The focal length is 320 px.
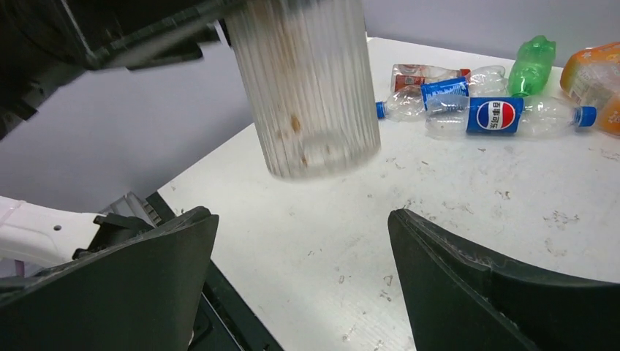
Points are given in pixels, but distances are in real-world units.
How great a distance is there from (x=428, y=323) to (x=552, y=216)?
404 mm

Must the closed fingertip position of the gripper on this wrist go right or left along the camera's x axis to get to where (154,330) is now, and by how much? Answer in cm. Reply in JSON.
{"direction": "left", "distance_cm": 4.1}

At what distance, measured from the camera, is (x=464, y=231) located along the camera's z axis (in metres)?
0.417

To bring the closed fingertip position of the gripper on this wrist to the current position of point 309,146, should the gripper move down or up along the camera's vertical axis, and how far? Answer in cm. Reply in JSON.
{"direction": "up", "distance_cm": 2.9}

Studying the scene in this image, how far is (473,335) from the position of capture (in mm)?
76

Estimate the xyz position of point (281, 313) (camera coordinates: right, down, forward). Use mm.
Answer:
(-34, 176, 402)

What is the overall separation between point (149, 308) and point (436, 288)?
0.277 ft

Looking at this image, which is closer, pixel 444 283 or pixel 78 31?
pixel 444 283

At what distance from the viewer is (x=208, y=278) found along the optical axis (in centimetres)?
47.3

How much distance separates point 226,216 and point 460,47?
0.646m

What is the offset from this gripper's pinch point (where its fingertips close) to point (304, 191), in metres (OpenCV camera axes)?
(-0.002, 0.011, 0.394)

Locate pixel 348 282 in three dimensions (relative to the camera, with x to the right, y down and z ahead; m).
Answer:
(0.052, 0.138, 0.408)

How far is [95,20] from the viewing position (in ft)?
0.376

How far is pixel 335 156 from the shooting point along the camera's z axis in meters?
0.126

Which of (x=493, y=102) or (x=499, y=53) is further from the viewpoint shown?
(x=499, y=53)

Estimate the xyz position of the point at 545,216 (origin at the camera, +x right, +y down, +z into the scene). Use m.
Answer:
(0.306, 0.053, 0.404)

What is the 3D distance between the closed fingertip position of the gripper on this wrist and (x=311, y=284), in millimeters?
298

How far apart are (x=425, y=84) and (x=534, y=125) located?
0.622ft

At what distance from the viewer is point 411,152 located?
1.784 feet

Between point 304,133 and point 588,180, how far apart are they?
485 mm

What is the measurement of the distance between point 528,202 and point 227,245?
17.29 inches

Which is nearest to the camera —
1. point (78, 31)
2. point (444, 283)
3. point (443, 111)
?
point (444, 283)

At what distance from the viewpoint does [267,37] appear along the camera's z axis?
0.111 m

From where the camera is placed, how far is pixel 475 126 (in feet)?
1.685

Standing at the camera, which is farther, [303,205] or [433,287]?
[303,205]

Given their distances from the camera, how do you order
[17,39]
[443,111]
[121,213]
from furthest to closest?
[121,213] > [443,111] > [17,39]

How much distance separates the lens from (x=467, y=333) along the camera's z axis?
78mm
